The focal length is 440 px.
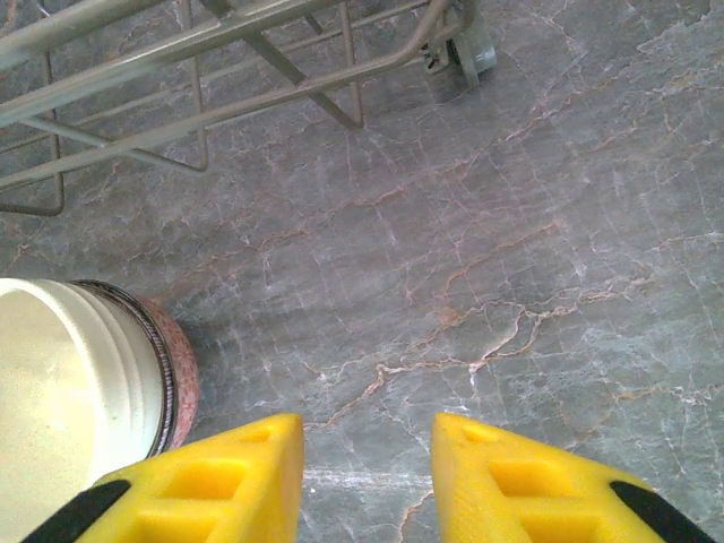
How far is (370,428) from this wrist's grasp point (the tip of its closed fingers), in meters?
0.15

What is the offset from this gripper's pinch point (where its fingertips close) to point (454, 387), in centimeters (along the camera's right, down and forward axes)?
(4.4, 2.5, 12.9)

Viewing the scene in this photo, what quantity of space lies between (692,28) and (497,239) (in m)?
0.12

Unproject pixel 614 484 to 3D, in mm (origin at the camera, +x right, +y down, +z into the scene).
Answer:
(36, 31, 63)

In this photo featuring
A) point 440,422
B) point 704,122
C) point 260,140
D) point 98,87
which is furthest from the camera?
point 260,140

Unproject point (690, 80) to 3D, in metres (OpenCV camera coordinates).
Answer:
(0.143, -0.082, 0.193)

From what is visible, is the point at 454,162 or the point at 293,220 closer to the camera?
the point at 454,162

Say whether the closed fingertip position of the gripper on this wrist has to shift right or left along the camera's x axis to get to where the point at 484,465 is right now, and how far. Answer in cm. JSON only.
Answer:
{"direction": "right", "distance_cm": 1.8}

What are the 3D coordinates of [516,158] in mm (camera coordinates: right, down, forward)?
(73, -53, 216)

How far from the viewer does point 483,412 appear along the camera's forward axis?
218 millimetres

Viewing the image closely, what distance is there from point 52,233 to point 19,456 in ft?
0.52

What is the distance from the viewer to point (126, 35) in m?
0.30

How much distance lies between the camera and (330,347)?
24.5 cm

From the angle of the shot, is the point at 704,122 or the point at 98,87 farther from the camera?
the point at 704,122

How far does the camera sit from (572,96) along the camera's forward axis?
0.21 metres

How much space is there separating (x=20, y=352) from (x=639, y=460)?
30.2 centimetres

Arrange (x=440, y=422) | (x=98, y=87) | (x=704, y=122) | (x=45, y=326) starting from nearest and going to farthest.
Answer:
(x=440, y=422), (x=98, y=87), (x=704, y=122), (x=45, y=326)

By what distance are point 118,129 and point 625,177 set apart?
308mm

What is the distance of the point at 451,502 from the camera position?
7.4 centimetres

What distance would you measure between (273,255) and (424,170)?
0.10 metres

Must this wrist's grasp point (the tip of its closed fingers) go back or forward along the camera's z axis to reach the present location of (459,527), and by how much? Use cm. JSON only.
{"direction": "back", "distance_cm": 2.4}

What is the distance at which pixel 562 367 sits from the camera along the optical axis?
8.13 inches

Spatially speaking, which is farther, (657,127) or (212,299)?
(212,299)

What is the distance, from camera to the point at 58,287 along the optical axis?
0.662 feet

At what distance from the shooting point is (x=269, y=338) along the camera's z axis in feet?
0.84

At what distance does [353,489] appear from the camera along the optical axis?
0.782ft

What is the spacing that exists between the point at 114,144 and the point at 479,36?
0.17 meters
